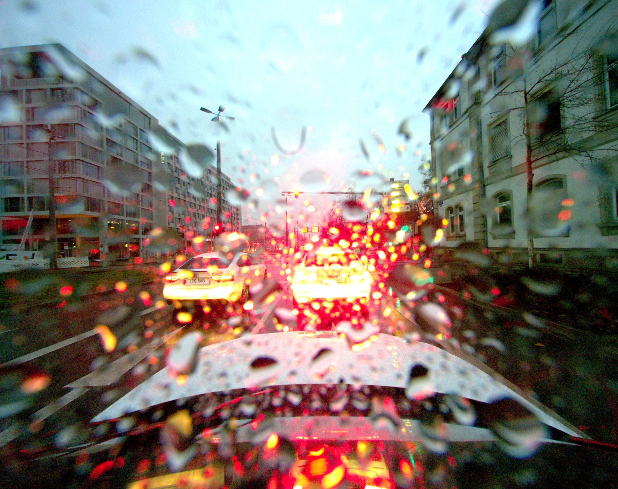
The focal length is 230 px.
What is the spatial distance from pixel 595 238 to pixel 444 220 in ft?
30.5

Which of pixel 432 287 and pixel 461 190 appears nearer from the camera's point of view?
pixel 432 287

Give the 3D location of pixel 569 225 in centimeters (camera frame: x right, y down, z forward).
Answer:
(974, -68, 877)

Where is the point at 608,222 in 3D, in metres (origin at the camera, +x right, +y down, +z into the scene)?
(9.60, -0.66, 7.52)

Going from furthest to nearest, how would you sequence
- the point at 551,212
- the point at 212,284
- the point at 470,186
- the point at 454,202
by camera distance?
the point at 454,202 > the point at 470,186 > the point at 551,212 > the point at 212,284

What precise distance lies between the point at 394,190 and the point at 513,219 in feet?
22.3

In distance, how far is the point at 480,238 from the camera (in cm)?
1329

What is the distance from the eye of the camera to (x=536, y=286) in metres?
5.23

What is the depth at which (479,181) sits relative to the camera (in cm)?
1321

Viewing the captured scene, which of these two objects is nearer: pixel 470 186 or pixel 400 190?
pixel 470 186

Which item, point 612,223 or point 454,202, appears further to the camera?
point 454,202

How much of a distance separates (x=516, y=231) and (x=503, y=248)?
1.13 m

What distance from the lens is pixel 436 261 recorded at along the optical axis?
54.0ft

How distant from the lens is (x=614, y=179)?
757 cm

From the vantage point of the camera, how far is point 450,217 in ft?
54.8

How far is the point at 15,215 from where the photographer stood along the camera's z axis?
39914 mm

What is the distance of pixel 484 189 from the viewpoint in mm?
12996

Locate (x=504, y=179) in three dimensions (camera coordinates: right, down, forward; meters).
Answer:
(9.75, -3.19, 11.80)

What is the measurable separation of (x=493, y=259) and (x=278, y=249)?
36.3 metres

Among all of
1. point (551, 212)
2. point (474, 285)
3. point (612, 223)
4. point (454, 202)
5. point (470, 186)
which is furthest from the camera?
point (454, 202)

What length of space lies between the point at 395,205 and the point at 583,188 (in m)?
8.86

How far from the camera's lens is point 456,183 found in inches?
607

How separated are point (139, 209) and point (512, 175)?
65.1 meters
